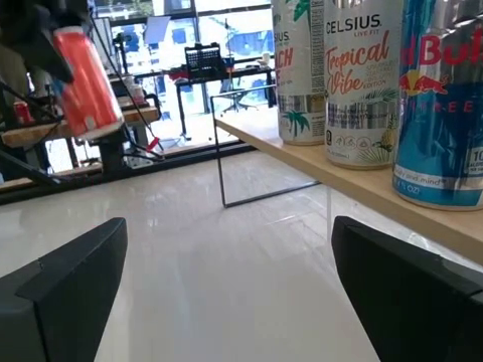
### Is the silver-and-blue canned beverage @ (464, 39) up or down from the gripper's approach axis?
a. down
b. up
b

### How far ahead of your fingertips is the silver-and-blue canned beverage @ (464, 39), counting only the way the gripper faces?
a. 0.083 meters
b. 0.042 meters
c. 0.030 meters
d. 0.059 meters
d

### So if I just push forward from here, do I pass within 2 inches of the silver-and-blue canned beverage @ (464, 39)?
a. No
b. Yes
a

